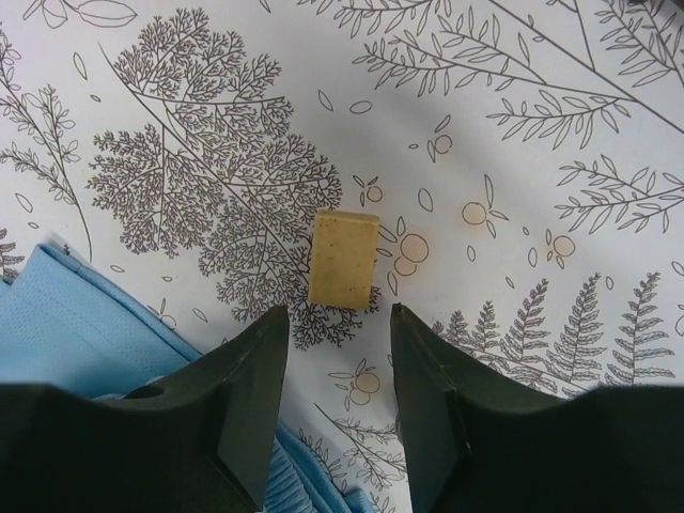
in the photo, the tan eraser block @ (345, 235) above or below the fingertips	above
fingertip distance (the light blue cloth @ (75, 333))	110 mm
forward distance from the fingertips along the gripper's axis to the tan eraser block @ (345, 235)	16 mm
